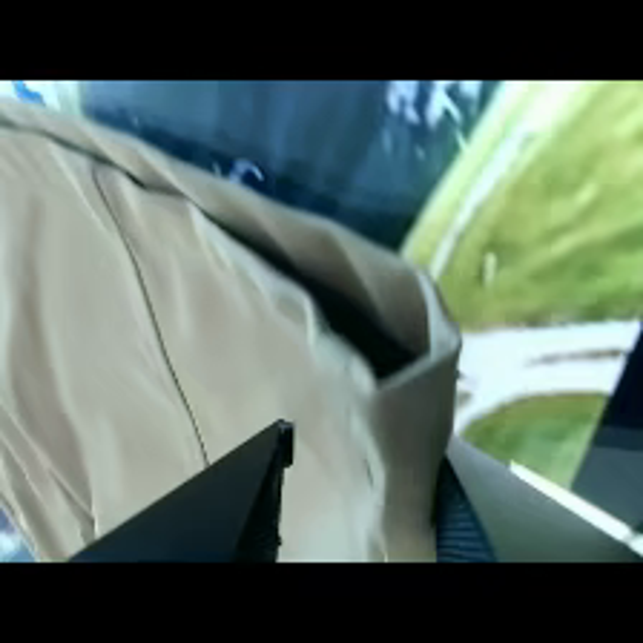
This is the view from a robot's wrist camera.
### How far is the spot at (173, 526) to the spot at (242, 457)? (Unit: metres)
0.033 m

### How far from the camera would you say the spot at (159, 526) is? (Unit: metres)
0.108 m

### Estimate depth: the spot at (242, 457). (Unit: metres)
0.139 m

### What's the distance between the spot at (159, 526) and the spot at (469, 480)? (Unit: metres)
0.061 m

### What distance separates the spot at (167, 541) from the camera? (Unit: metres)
0.104 m

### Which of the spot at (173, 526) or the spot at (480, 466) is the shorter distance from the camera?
the spot at (173, 526)

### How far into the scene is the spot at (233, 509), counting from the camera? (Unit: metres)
0.115 m

